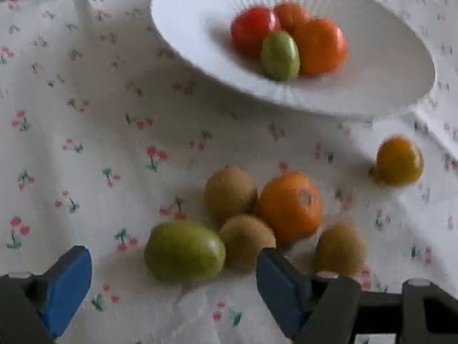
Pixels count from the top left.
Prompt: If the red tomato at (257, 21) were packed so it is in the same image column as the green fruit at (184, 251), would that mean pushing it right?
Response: no

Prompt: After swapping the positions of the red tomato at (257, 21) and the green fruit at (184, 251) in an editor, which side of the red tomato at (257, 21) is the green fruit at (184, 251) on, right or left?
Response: right

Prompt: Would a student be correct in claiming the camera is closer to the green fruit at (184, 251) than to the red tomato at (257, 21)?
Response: yes

